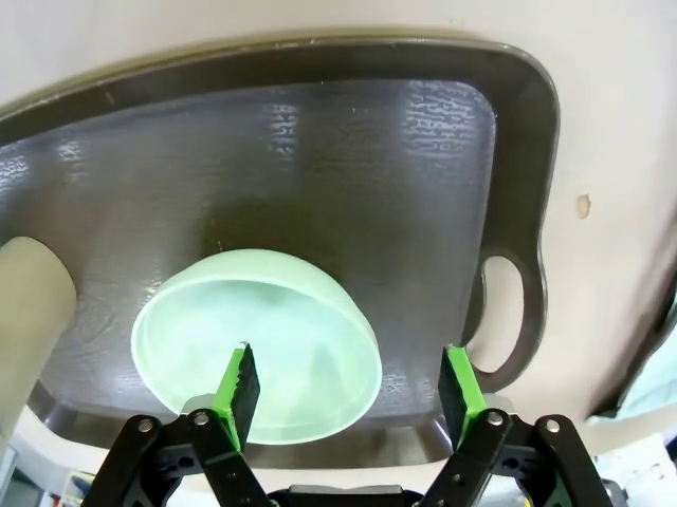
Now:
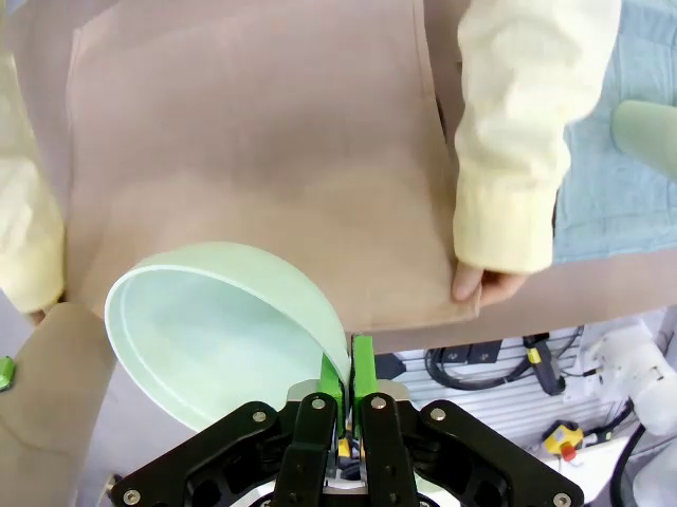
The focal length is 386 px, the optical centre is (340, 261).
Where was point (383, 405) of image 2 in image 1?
on the gripper
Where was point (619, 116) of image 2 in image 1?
out of view
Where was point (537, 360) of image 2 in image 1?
hidden
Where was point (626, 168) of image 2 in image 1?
out of view
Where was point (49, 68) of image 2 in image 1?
out of view
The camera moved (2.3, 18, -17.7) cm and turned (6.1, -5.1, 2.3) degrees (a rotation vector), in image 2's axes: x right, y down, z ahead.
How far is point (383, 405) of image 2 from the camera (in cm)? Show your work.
In image 1: it moves with the camera, so can't triangulate
Estimated depth ≈ 10.5 cm
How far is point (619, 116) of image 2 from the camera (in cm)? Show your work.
In image 1: out of view, so can't triangulate
Estimated depth ≈ 33.0 cm
